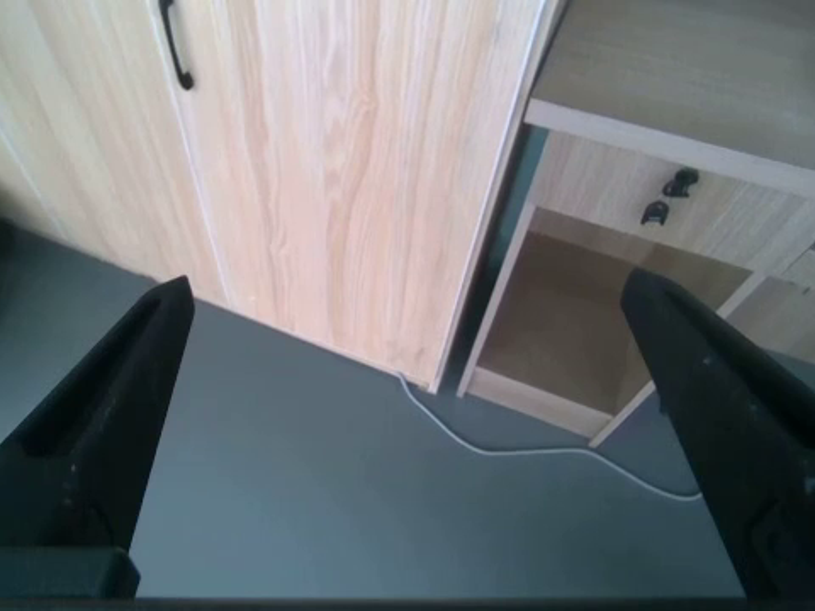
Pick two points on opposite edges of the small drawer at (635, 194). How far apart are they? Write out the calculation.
True span ≈ 28.8 cm
Endpoints: (539, 168), (812, 243)
Span in pixels = √((812 − 539)² + (243 − 168)²) = 283 px
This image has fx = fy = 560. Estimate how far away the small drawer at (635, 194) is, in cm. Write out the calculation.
Distance = focal length × true span / span in pixels = 560 × 28.8 / 283 = 57.0 cm
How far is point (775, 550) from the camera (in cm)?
8.3
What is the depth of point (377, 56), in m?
0.588
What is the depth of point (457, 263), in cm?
77.6
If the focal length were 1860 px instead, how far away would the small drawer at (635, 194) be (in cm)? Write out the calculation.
Distance = focal length × true span / span in pixels = 1860 × 28.8 / 283 = 189.3 cm
